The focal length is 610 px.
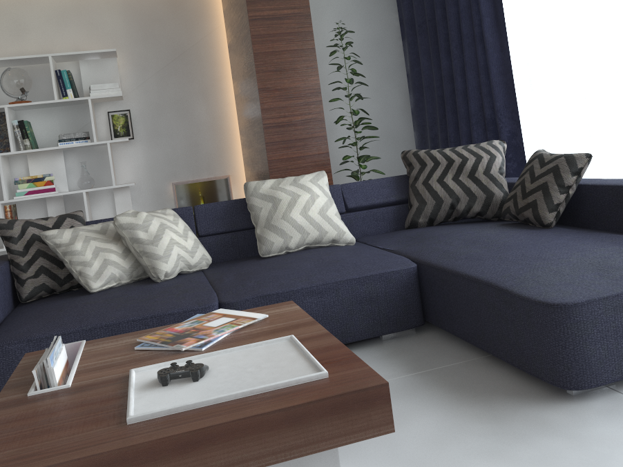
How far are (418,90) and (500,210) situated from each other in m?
2.46

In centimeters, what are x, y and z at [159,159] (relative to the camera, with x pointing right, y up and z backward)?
(-130, 64, -516)

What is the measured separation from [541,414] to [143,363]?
1091 mm

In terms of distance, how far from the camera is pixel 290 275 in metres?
2.55

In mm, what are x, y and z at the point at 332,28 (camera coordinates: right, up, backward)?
(190, 1841, -5329)

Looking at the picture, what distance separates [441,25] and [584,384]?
3.63m

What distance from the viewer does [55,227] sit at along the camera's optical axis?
2881 mm

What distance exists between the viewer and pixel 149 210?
5180 mm

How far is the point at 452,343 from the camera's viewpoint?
243 centimetres

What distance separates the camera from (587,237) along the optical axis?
246 centimetres

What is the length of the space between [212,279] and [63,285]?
2.27ft

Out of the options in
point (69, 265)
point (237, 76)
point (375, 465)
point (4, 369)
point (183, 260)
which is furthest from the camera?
point (237, 76)

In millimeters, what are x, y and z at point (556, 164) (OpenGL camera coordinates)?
(1134, 320, -2814)

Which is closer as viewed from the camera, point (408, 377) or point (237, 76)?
point (408, 377)

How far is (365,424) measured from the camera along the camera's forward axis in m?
1.23

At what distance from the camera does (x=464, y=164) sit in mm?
3296

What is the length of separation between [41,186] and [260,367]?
3886 millimetres

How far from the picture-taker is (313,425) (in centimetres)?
121

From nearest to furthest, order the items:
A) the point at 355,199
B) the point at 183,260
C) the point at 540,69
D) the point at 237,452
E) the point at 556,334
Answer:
the point at 237,452 → the point at 556,334 → the point at 183,260 → the point at 355,199 → the point at 540,69

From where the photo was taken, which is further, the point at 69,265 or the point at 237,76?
the point at 237,76

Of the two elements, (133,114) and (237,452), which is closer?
(237,452)

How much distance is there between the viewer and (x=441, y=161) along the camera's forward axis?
3.36m

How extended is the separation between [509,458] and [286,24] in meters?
3.36
